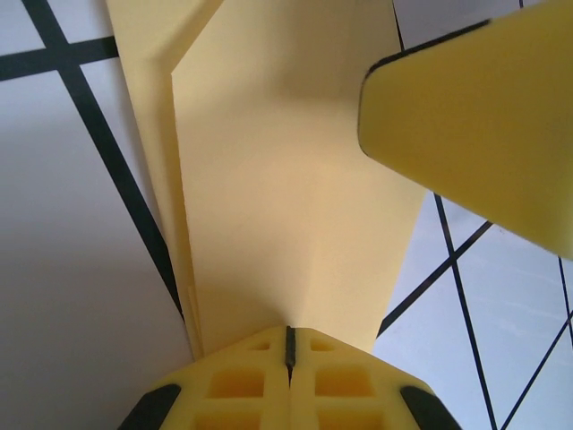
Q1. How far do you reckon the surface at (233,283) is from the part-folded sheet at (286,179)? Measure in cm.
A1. 3.0 centimeters

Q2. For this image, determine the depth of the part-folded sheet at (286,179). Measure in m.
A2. 0.094 meters

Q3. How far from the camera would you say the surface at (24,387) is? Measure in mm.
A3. 64 millimeters

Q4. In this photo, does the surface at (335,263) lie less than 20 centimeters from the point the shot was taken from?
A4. yes

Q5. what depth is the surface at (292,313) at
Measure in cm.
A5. 9.6 centimeters

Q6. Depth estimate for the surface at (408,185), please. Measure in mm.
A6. 124 millimeters

